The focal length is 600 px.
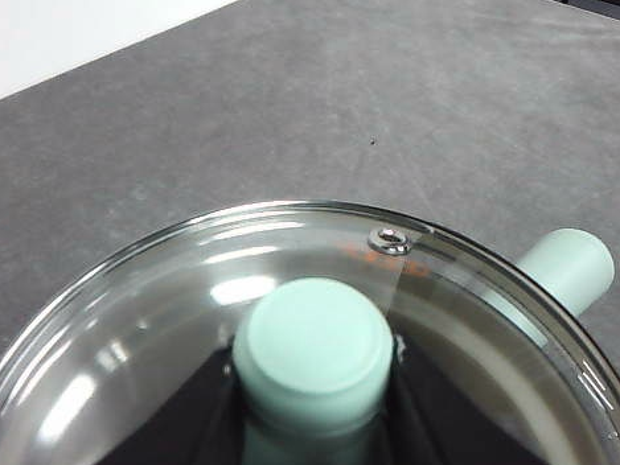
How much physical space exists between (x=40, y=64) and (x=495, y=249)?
437 millimetres

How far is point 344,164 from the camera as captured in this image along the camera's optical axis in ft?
1.578

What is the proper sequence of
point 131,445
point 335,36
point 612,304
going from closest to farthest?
point 131,445
point 612,304
point 335,36

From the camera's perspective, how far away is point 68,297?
0.162 metres

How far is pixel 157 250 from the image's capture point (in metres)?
0.174

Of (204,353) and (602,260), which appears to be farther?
(602,260)

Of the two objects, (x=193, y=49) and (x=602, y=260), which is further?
(x=193, y=49)

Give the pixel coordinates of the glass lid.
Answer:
[306, 367]

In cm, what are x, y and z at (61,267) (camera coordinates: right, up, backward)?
(-16.2, -2.3, -39.6)

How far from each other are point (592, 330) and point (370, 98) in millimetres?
287

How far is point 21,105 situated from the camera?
53.5 centimetres

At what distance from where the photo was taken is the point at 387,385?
10.2 cm

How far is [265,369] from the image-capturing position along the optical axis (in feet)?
0.324

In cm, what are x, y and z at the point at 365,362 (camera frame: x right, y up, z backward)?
(0.9, -2.2, -10.0)

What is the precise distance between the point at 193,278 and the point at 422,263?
66 millimetres

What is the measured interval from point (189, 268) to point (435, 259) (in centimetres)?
7.1

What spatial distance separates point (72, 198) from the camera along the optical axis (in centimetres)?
44.5

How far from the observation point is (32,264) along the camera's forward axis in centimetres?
39.8
